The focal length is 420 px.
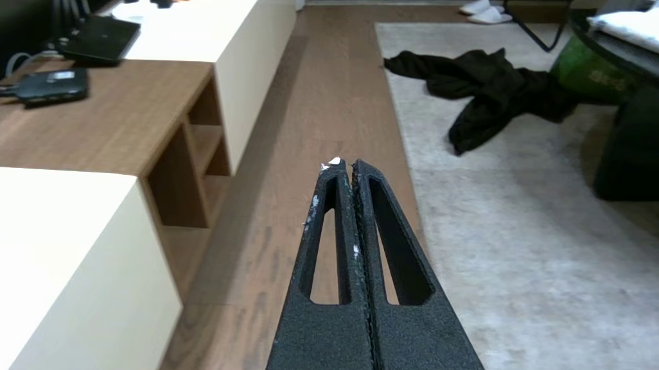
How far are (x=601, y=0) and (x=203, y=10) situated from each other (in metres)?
0.994

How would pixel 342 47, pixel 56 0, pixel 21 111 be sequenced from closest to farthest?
pixel 21 111, pixel 56 0, pixel 342 47

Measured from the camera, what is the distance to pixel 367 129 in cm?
141.9

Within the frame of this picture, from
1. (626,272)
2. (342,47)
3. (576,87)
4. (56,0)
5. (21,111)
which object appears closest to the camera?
(21,111)

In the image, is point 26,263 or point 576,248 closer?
point 26,263

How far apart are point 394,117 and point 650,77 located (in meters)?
0.786

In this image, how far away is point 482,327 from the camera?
2.766 feet

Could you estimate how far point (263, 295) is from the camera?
0.898m

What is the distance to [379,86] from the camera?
165.9 centimetres

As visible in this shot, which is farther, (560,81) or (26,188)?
(560,81)

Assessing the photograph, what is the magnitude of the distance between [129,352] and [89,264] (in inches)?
6.97

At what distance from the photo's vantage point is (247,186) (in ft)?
3.852

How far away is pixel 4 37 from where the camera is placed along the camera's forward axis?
86.3 centimetres

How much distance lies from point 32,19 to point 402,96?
114.5cm

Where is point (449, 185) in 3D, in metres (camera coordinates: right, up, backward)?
(0.328, -0.001, -1.188)

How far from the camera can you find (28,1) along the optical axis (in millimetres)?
918

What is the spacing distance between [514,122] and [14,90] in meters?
1.371

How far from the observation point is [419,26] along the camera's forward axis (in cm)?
217.8

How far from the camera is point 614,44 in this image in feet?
2.893

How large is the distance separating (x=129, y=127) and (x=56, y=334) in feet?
1.074

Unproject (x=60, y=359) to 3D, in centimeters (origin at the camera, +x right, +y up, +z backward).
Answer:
(-27.4, -17.7, -41.4)

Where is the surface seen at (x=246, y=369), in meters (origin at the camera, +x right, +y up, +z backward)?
(-0.157, -0.343, -0.774)
